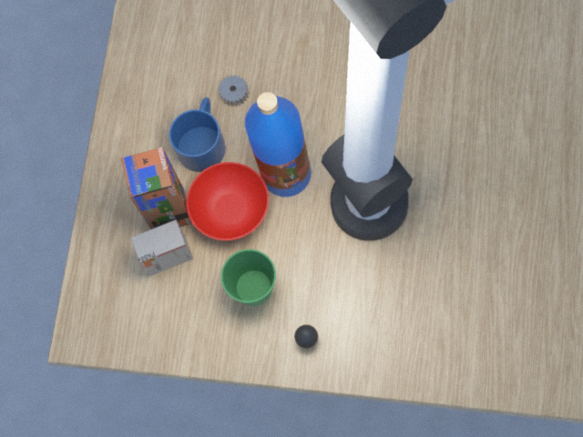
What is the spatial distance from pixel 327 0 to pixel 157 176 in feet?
1.72

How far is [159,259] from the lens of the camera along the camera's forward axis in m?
2.02

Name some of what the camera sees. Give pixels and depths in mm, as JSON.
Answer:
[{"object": "mug", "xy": [198, 138], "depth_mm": 2153}, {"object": "gear", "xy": [235, 86], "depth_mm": 2162}]

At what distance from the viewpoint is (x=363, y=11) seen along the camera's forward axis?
55.44 inches

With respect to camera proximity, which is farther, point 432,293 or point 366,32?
point 432,293

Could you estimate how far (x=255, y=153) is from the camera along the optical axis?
6.413 feet

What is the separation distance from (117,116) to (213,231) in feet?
0.97

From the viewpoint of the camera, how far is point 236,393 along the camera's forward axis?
285.4 centimetres

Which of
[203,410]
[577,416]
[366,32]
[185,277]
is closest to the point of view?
[366,32]

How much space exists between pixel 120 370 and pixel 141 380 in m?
0.85

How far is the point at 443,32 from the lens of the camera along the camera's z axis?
2181 mm

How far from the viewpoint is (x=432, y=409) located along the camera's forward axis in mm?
2802

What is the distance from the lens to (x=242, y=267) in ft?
6.71

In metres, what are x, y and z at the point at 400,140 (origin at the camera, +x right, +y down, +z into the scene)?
(0.191, -0.136, 2.122)

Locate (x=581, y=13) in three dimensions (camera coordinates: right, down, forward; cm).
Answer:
(51.9, -36.8, 216.8)

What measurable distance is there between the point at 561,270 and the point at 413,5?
78.6 centimetres

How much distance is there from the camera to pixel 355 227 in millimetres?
2042

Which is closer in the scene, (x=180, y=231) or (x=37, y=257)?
(x=180, y=231)
